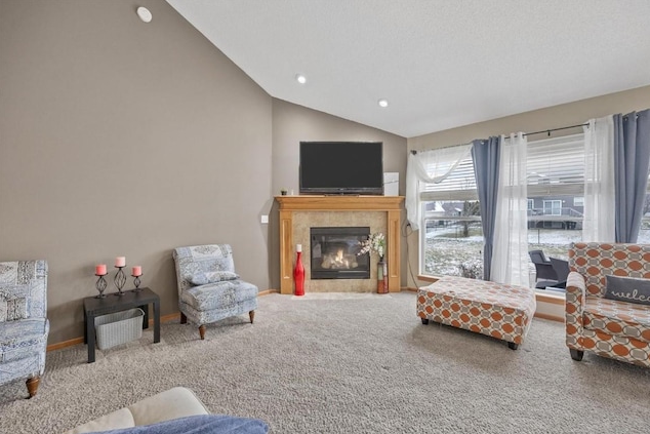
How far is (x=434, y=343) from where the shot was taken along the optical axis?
106 inches

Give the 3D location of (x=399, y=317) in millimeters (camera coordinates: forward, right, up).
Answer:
(3334, 843, -1142)

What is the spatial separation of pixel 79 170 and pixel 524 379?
13.5 ft

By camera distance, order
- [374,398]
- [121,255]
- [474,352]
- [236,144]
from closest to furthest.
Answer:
[374,398] < [474,352] < [121,255] < [236,144]

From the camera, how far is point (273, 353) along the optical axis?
251 centimetres

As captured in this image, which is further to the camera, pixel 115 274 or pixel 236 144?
pixel 236 144

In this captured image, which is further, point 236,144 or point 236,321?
point 236,144

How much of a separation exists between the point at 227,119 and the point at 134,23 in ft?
4.20

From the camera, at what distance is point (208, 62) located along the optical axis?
3635mm

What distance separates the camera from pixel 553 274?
3515 millimetres

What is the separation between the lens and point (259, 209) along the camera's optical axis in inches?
165

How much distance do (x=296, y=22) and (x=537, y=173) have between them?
3.22m

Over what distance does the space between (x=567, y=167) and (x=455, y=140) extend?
1331 millimetres

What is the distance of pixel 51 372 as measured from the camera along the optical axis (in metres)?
2.23

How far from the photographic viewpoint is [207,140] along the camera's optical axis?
11.9ft

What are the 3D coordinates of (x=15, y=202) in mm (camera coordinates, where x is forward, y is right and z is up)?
(2446, -2577, 119)

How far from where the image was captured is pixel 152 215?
3187 mm

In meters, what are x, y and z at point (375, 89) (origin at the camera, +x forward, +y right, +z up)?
(3.61, 0.62, 1.56)

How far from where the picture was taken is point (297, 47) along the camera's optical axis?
3.24 metres

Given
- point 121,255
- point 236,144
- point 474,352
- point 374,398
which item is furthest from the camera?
point 236,144

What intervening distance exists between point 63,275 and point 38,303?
404 mm

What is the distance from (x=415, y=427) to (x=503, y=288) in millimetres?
2104
